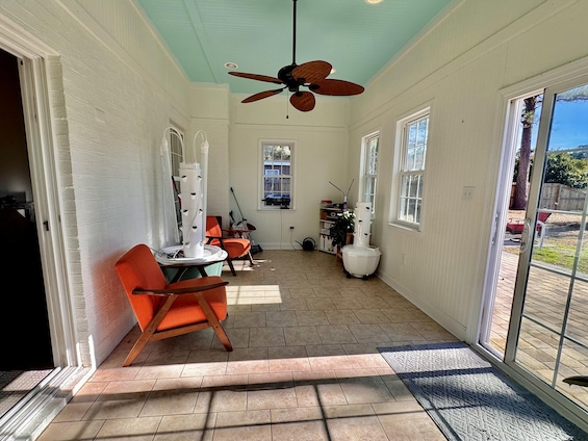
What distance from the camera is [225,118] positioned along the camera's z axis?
470 centimetres

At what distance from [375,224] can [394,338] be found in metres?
2.13

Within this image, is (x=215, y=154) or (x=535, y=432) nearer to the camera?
(x=535, y=432)

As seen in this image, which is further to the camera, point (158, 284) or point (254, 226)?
point (254, 226)

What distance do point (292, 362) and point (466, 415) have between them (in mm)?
1116

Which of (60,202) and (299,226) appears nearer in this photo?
(60,202)

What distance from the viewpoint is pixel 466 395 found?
1748mm

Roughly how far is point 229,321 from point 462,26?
3.43 meters

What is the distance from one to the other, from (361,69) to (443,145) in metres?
1.92

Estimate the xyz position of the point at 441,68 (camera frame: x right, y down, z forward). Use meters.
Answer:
(1.44, -1.50, 2.68)

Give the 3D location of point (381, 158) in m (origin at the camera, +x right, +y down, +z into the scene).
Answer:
(1.29, -0.92, 4.00)

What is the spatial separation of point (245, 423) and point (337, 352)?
94cm

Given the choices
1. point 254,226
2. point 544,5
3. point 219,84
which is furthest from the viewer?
point 254,226

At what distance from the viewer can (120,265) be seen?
5.68ft

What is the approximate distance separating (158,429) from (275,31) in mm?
3638

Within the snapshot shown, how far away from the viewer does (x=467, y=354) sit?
219 centimetres

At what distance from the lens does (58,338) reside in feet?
5.58

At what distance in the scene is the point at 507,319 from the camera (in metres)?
2.66

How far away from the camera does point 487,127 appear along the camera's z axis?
2.21 meters

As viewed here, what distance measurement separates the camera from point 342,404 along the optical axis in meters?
1.64

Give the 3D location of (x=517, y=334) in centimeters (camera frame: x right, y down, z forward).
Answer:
(161, 82, 197)

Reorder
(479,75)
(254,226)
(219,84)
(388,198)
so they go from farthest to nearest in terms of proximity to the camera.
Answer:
1. (254,226)
2. (219,84)
3. (388,198)
4. (479,75)

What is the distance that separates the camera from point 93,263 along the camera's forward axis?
183 cm
